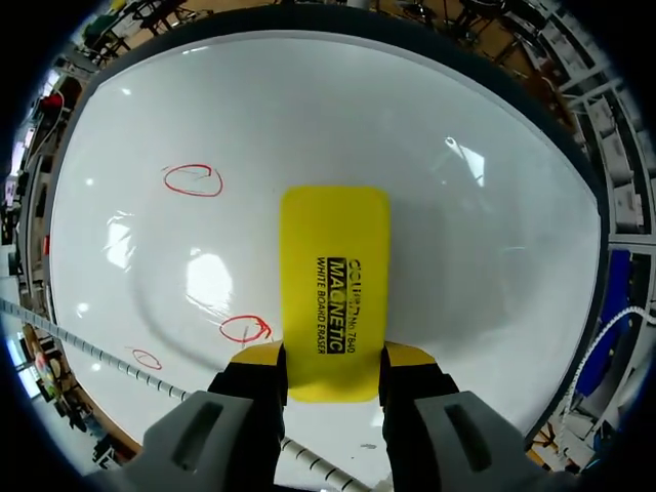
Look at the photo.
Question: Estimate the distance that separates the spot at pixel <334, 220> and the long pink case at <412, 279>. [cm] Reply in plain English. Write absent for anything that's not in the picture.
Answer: absent

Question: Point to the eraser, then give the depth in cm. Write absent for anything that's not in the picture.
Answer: <336, 293>, 8.6 cm

